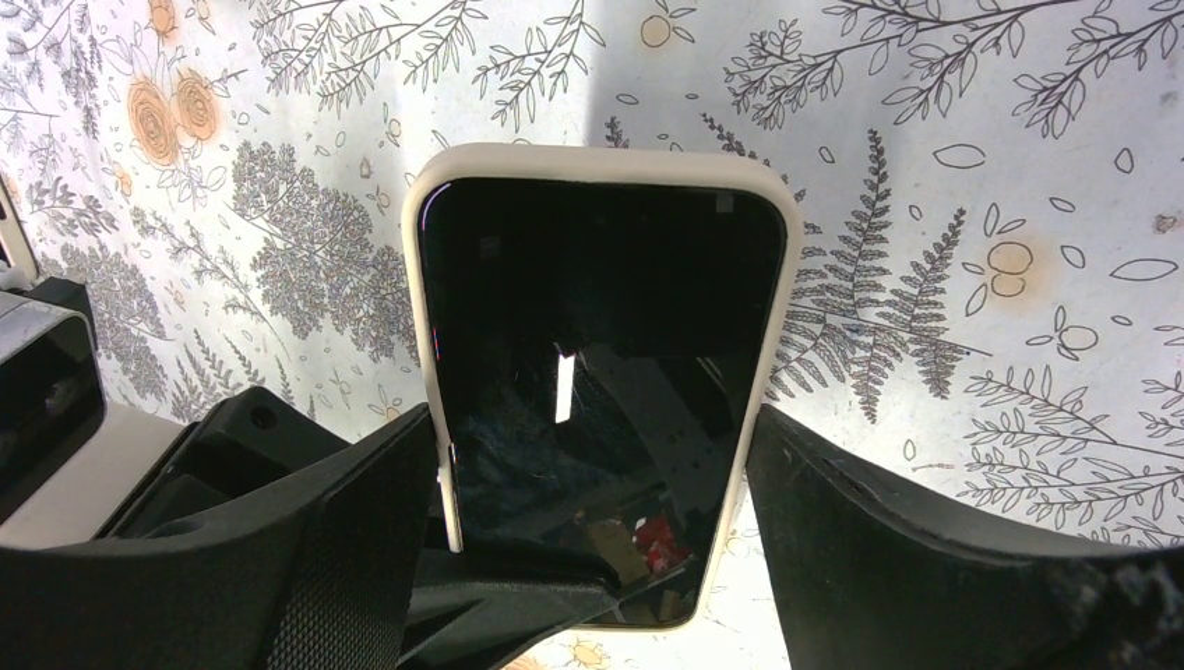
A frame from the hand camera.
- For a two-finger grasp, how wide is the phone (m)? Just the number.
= 0.073
